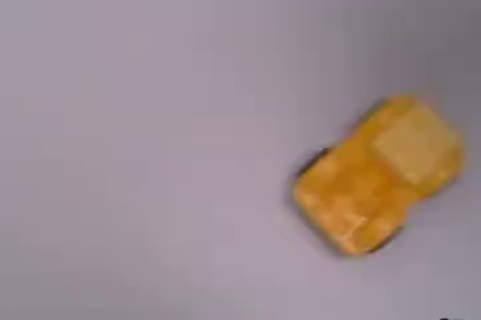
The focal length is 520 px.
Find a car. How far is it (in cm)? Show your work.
Position in the image: (370, 179)
Edges: (318, 231), (439, 115)
Size in pixels = sqrt((439 - 318)^2 + (231 - 115)^2) = 168 px
Real size ≈ 9.3 cm
Distance from the camera = focal length * real size / size in pixels = 520 * 9.3 / 168 = 28.8 cm
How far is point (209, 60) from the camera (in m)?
0.335
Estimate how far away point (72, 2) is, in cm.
34.4
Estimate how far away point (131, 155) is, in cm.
31.8
